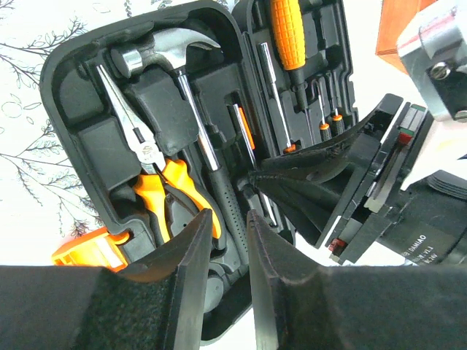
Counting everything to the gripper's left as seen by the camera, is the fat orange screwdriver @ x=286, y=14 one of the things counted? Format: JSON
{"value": "no"}

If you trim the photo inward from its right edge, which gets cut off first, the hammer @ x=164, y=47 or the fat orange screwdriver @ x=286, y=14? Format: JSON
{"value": "the fat orange screwdriver"}

